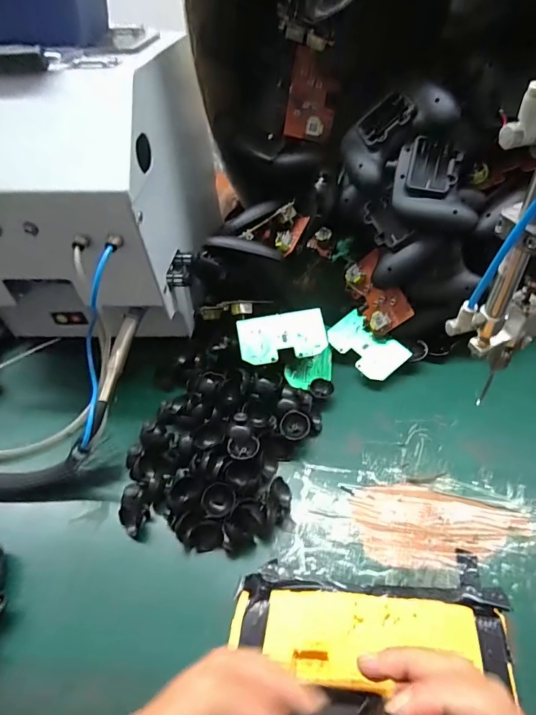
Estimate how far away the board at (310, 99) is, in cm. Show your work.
Opposite edges: (315, 50), (302, 139)
Actual size ≈ 10.3 cm
Apparent size = √((315 − 302)² + (139 − 50)²) = 90 px
Focal length ≈ 410 px
Depth = focal length × actual size ÷ apparent size = 410 × 10.3 ÷ 90 = 46.9 cm
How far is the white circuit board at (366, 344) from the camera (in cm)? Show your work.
Opposite edges: (337, 322), (396, 370)
Actual size ≈ 8.8 cm
Apparent size = √((396 − 337)² + (370 − 322)²) = 76 px
Depth = focal length × actual size ÷ apparent size = 410 × 8.8 ÷ 76 = 47.5 cm
